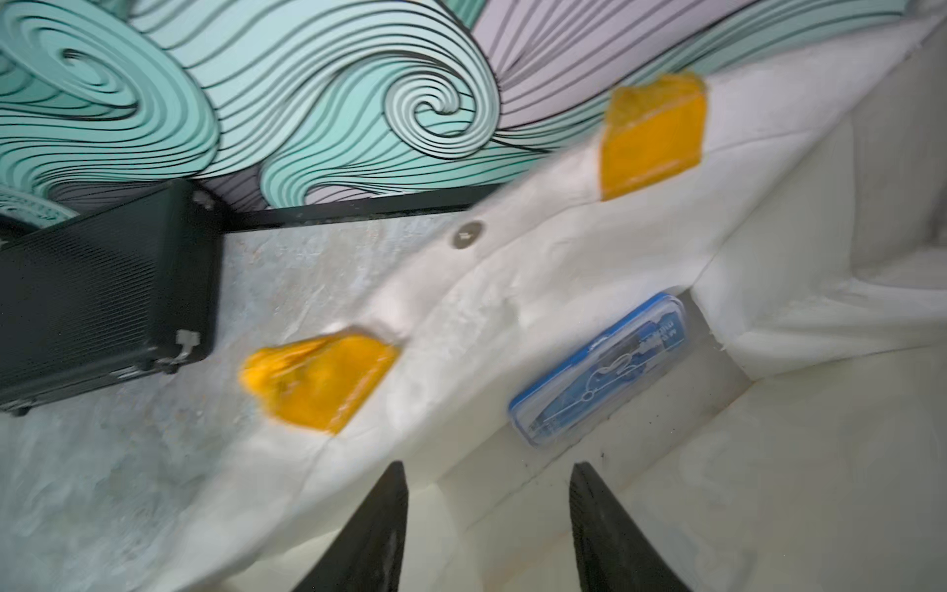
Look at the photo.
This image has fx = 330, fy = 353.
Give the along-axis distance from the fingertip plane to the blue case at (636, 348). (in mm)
around 148 mm
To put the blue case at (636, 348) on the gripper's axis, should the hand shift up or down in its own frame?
down
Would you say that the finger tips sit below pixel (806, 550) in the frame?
no
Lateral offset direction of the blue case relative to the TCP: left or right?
right
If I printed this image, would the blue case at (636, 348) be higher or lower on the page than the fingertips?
higher
